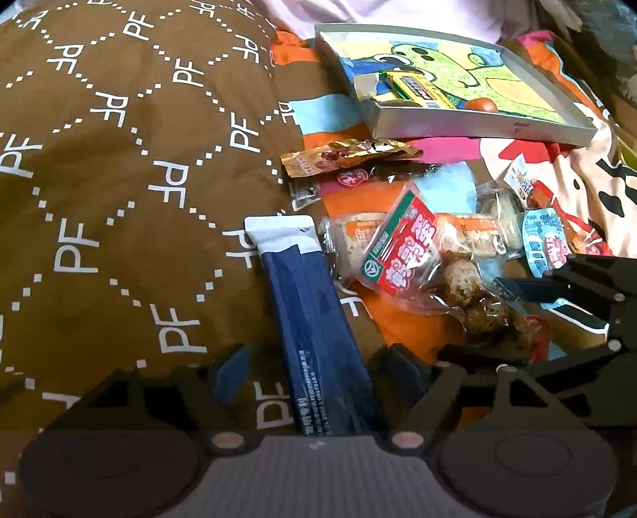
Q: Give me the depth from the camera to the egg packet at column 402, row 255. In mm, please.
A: 163mm.
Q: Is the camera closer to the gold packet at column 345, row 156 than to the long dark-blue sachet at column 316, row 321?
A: Nope.
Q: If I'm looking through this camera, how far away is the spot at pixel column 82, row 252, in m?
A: 0.124m.
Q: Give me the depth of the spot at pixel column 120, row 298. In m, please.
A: 0.128m.
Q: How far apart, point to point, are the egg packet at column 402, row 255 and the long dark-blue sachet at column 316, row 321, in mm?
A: 62mm.
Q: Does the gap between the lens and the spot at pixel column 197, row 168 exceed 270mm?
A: Nope.
